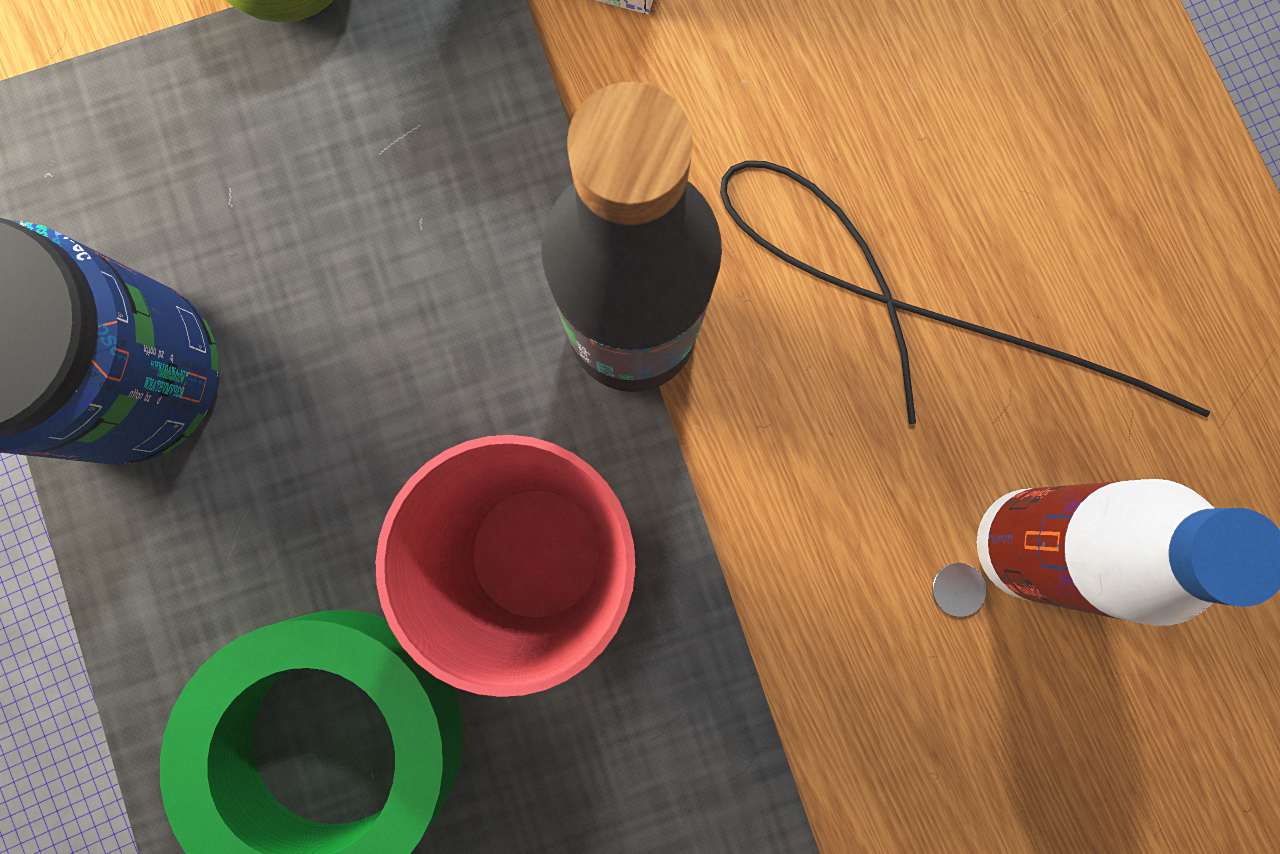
Q: What's the camera's distance to the bottle at pixel (631, 239)? I need it in cm. No need to be exact.
A: 26 cm.
Q: What's the camera's distance to pixel (579, 664)? I need it in cm. No need to be exact.
A: 34 cm.
Q: What's the camera's distance to pixel (1104, 57)? I need it in cm. No need to be exact.
A: 48 cm.
Q: What's the camera's distance to pixel (436, 595)? I need it in cm. No need to be exact.
A: 39 cm.
Q: What's the camera's distance to pixel (837, 223)? I need it in cm. No need to be exact.
A: 47 cm.
Q: What's the camera's distance to pixel (1124, 502)? I need it in cm. No need to be exact.
A: 34 cm.
